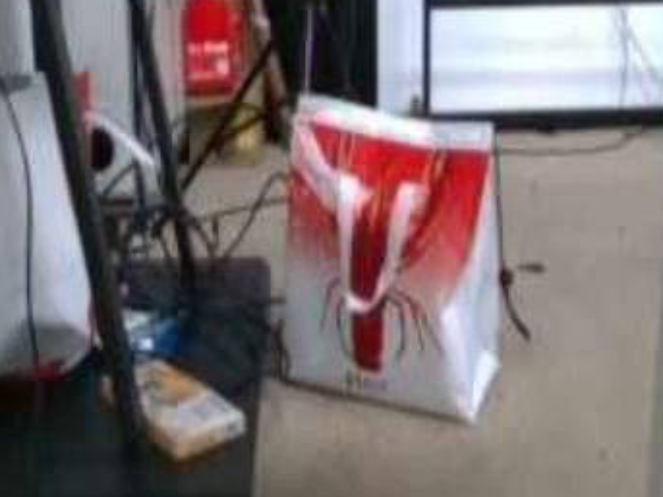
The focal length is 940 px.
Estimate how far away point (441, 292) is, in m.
1.26
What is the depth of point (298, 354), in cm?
137.8
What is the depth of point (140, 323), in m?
1.35
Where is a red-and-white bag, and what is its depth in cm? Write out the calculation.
Location: (389, 252)
Endpoints: (286, 253), (498, 264)
Size in the image = sqrt((498 - 286)^2 + (264 - 253)^2) = 212 px
True size ≈ 30.1 cm
Distance = focal length * true size / size in the image = 940 * 30.1 / 212 = 133.5 cm
